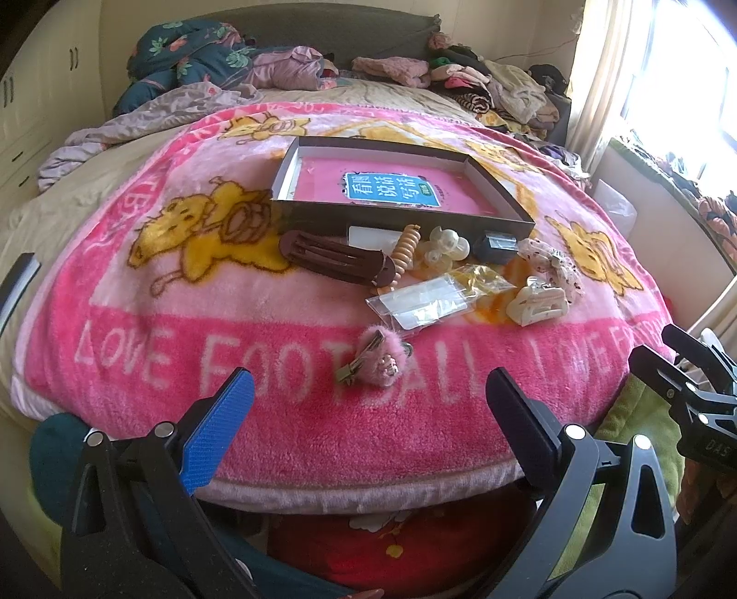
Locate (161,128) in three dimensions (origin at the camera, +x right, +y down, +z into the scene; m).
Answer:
(-0.658, -0.527, 0.610)

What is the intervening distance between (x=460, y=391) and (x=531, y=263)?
0.564ft

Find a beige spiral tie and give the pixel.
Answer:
[404, 247]

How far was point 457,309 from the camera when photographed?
22.8 centimetres

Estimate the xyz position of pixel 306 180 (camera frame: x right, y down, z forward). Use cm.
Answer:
(-8.4, -15.6, 36.3)

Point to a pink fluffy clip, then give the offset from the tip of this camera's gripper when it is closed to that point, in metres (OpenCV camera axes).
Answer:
(376,362), offset (0.005, 0.009, 0.049)

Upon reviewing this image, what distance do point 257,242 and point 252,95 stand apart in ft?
3.134

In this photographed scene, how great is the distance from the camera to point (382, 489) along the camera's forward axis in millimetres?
178

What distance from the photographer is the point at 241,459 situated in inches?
6.37

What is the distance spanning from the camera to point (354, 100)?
90.3cm

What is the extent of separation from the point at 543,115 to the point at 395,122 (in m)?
1.479

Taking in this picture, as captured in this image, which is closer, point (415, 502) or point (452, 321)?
point (415, 502)

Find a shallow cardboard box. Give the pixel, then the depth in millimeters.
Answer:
(401, 214), 268 millimeters

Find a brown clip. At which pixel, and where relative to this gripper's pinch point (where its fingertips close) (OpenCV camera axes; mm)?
(339, 261), offset (-25, -64, 119)

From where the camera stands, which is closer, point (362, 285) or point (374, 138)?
point (362, 285)

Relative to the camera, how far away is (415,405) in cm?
19.7

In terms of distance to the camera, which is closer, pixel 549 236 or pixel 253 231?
pixel 253 231

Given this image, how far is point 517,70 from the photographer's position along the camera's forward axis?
1.351 meters

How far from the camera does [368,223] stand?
0.273 meters

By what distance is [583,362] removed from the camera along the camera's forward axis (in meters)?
0.231

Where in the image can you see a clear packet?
(422, 304)

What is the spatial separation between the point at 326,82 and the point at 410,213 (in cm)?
124.8
